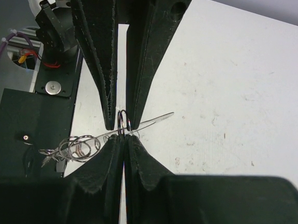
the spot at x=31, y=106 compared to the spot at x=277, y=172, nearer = spot at x=31, y=106
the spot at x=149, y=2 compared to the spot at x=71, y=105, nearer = spot at x=149, y=2
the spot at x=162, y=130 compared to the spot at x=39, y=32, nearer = spot at x=39, y=32
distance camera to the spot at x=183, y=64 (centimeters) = 56.0
